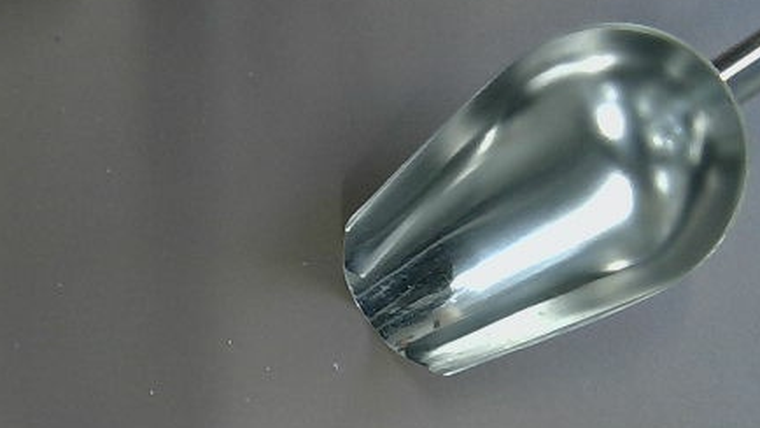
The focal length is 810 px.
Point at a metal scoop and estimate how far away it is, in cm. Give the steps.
Position in the image: (584, 183)
Opposite edges: (573, 34), (682, 276)
Size in the image = sqrt((682 - 573)^2 + (276 - 34)^2) = 265 px
True size ≈ 9.5 cm
Depth = focal length * true size / size in the image = 810 * 9.5 / 265 = 29.0 cm
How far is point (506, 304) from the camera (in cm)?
30.6
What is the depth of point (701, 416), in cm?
32.6
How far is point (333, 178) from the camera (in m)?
0.322
